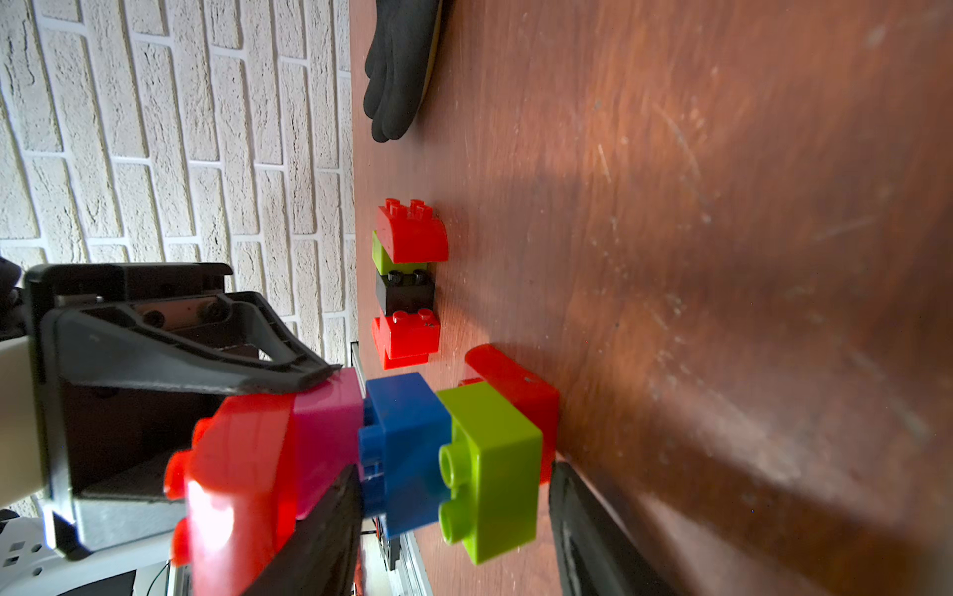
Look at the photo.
A gripper closing on the lego at pixel (x=405, y=433) needs an opening of about 2 centimeters.
When the lime green brick at pixel (x=491, y=456) and the black glove at pixel (x=398, y=65) are compared by camera distance, the farther is the black glove.
